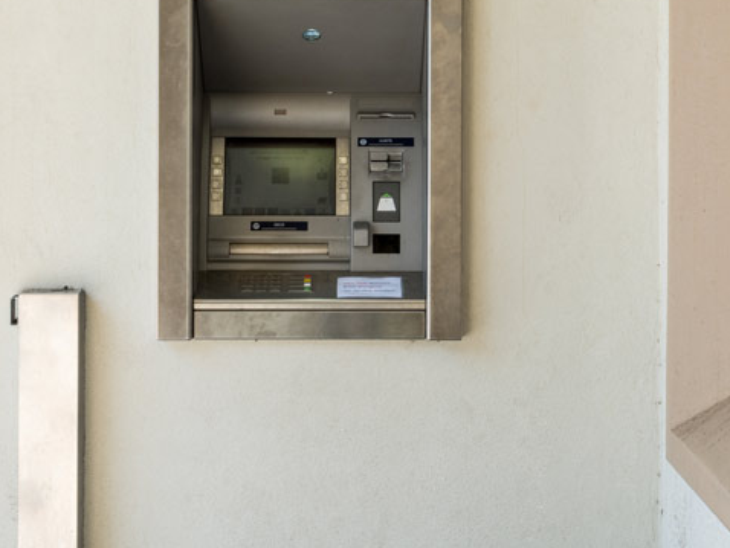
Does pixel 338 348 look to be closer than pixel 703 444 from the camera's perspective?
No

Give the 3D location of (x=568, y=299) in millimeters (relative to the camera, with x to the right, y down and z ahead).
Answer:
(540, 64, 2801)

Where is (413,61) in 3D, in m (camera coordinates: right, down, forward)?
(0.13, -0.58, 2.77)

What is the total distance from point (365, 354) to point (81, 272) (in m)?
0.78

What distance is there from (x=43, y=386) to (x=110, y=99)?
30.3 inches

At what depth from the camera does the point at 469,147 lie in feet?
8.99

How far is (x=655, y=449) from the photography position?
2.85m

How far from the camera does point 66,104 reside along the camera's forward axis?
2679 mm

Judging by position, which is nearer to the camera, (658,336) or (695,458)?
(695,458)

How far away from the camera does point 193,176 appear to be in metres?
2.65

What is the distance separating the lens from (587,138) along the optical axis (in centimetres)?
275

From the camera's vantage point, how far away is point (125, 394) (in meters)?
2.76

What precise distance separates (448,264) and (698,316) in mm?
619

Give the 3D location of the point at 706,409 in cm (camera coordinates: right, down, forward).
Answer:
(77, 30, 242)

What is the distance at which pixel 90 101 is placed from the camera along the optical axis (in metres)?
2.68

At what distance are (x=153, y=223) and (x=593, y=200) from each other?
1.17 m

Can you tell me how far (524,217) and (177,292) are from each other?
36.7 inches

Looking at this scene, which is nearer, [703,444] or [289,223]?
[703,444]

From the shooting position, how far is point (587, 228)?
2781 millimetres

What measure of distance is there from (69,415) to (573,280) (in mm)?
1369

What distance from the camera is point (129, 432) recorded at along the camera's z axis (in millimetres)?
2774
